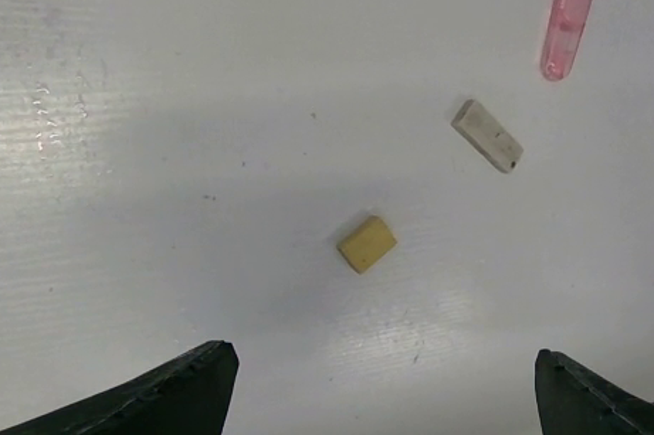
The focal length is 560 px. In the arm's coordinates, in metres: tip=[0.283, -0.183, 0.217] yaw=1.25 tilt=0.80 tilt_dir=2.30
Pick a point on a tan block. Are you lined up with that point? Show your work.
Tan block: pixel (365, 244)
Spot straight below the gripper: (236, 256)
Offset right in the image ≈ 0.077 m
Offset up in the image ≈ 0.005 m
Image right, in the arm's axes = (cos(yaw), sin(yaw)) = (cos(1.25), sin(1.25)) = (0.315, 0.949)
Image up, in the arm's axes = (-sin(yaw), cos(yaw)) = (-0.949, 0.315)
Move = offset right × image right + offset up × image up = 0.077 × (0.315, 0.949) + 0.005 × (-0.949, 0.315) = (0.020, 0.075) m
Goal = tip + move = (0.283, -0.183) + (0.020, 0.075) = (0.303, -0.108) m
Length of the move = √(0.020² + 0.075²) = 0.078 m
Lined up (within 0.02 m)? 0.078 ≥ 0.02, so no
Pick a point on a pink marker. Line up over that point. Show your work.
Pink marker: pixel (571, 14)
Spot straight below the gripper: (236, 256)
Offset right in the image ≈ 0.225 m
Offset up in the image ≈ 0.156 m
Image right, in the arm's axes = (cos(yaw), sin(yaw)) = (cos(1.25), sin(1.25)) = (0.315, 0.949)
Image up, in the arm's axes = (-sin(yaw), cos(yaw)) = (-0.949, 0.315)
Move = offset right × image right + offset up × image up = 0.225 × (0.315, 0.949) + 0.156 × (-0.949, 0.315) = (-0.077, 0.263) m
Goal = tip + move = (0.283, -0.183) + (-0.077, 0.263) = (0.206, 0.080) m
Length of the move = √((-0.077)² + 0.263²) = 0.274 m
Lined up already (within 0.02 m)? 0.274 ≥ 0.02, so no
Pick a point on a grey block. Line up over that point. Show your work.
Grey block: pixel (488, 136)
Spot straight below the gripper: (236, 256)
Offset right in the image ≈ 0.165 m
Offset up in the image ≈ 0.074 m
Image right, in the arm's axes = (cos(yaw), sin(yaw)) = (cos(1.25), sin(1.25)) = (0.315, 0.949)
Image up, in the arm's axes = (-sin(yaw), cos(yaw)) = (-0.949, 0.315)
Move = offset right × image right + offset up × image up = 0.165 × (0.315, 0.949) + 0.074 × (-0.949, 0.315) = (-0.018, 0.180) m
Goal = tip + move = (0.283, -0.183) + (-0.018, 0.180) = (0.265, -0.003) m
Length of the move = √((-0.018)² + 0.180²) = 0.181 m
Lined up already (within 0.02 m)? 0.181 ≥ 0.02, so no
